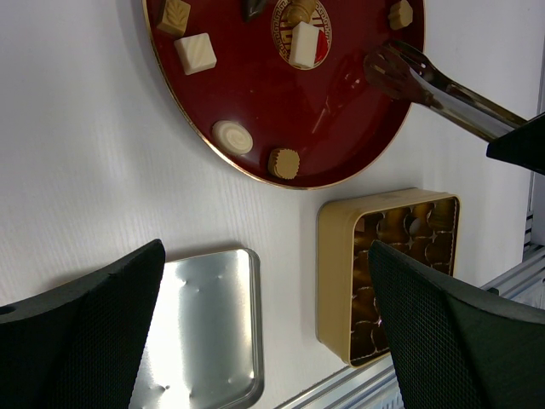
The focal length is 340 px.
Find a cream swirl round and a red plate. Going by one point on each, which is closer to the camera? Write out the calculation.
Cream swirl round: pixel (232, 135), depth ≈ 29.0 cm
Red plate: pixel (322, 111), depth ≈ 34.8 cm
Compare the depths: 29.0 < 34.8
Answer: cream swirl round
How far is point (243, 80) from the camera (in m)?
0.299
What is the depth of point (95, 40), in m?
0.240
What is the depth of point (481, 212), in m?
0.548
